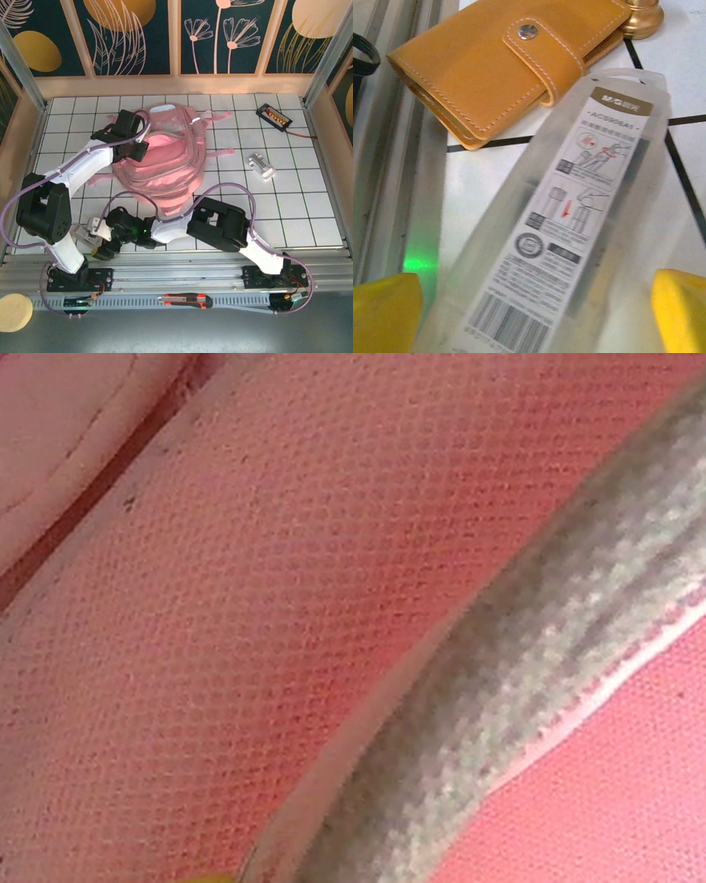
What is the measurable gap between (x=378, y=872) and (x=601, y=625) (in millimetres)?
22

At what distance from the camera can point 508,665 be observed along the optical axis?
0.060 metres

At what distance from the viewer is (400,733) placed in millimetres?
62

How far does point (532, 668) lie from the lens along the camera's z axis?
0.059m

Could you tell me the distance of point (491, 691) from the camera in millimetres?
60

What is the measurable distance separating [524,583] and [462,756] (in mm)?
12

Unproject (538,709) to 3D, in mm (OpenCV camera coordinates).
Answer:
(12, 6, 59)

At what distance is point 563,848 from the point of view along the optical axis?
0.138 metres

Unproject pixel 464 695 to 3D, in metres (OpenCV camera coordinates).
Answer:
(0.007, 0.005, 0.061)

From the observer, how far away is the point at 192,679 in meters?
0.105

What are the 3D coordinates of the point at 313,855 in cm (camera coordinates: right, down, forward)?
(-0.3, 1.6, 6.2)

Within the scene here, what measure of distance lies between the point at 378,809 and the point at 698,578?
2.5cm

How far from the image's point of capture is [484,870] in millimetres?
135

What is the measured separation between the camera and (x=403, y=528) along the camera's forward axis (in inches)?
4.24

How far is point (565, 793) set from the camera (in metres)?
0.137
